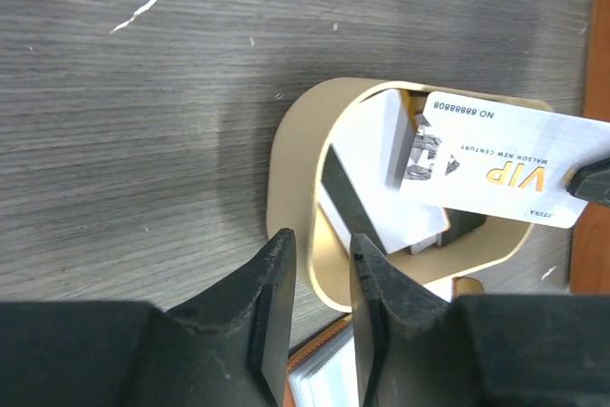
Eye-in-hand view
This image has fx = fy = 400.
claw tip to the white VIP credit card at <497, 153> distance:
9cm.
